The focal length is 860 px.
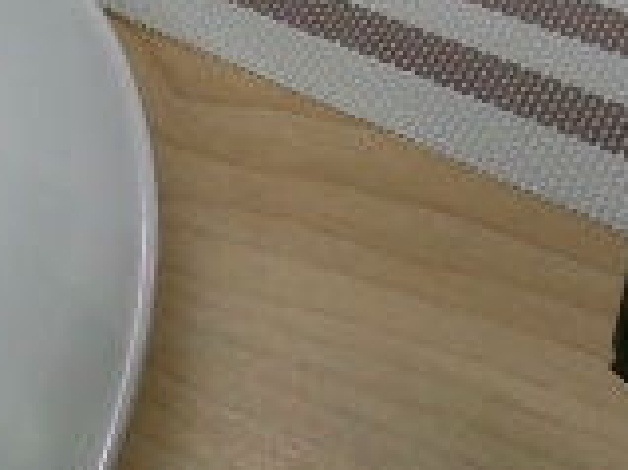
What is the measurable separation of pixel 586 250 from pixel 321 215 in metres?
0.04

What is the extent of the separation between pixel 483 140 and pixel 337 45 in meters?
0.04

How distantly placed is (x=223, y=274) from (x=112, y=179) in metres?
0.03

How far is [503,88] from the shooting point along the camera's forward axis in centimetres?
16.6

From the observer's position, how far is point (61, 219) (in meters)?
0.13

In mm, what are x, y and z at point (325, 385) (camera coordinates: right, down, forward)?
(1, 23, 138)

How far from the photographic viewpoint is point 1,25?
0.492ft

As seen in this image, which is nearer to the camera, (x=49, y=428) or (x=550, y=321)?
(x=49, y=428)

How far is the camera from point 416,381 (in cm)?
13.8

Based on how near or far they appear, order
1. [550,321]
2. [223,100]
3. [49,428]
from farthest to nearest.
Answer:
[223,100], [550,321], [49,428]

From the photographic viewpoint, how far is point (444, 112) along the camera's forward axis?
0.537 feet

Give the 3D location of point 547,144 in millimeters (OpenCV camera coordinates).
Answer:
(41, -17, 161)

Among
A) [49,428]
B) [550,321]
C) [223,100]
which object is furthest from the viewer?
[223,100]

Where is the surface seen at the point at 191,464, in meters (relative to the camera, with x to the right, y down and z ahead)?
(-0.019, 0.034, 0.131)

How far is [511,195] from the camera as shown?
0.15 meters

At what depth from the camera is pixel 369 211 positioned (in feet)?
0.50

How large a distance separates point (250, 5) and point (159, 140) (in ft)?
0.12

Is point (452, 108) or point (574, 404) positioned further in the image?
point (452, 108)

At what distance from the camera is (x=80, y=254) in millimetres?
129

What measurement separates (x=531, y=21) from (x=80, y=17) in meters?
0.09

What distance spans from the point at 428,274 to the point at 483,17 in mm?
59

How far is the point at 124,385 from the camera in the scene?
0.11 meters

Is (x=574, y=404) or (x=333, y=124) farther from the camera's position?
(x=333, y=124)
